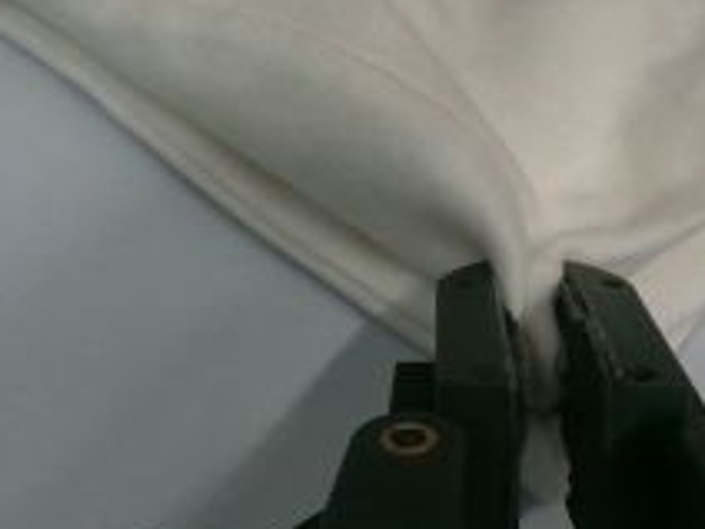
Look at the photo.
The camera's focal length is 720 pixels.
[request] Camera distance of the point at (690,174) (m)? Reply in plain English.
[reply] I'd say 0.107 meters.
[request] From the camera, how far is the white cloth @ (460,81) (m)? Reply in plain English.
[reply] It's 0.115 meters away.
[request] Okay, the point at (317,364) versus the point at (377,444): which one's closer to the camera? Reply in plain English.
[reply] It looks like the point at (377,444) is nearer.
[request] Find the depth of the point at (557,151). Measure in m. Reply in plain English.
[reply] The depth is 0.110 meters.
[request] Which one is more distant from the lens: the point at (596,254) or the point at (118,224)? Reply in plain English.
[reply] The point at (118,224) is farther.
